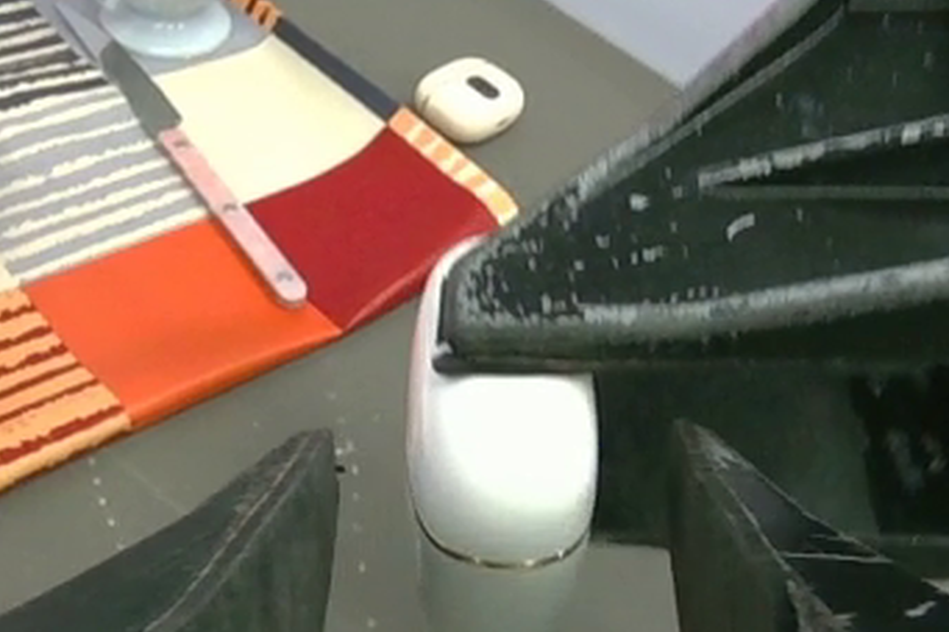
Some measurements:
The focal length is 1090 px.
fingers to the case @ (502, 466) how far
In metres, please. Roughly is fine.
0.03
